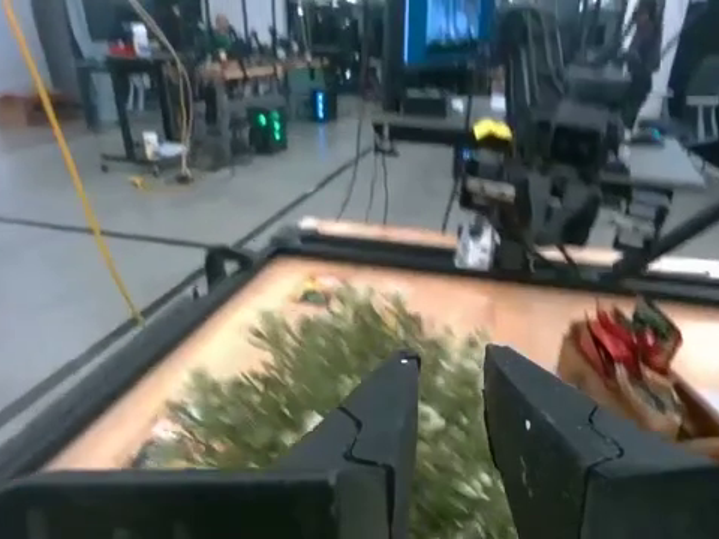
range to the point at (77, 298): 2.5 metres
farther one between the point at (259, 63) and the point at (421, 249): the point at (259, 63)
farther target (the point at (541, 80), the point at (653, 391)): the point at (541, 80)
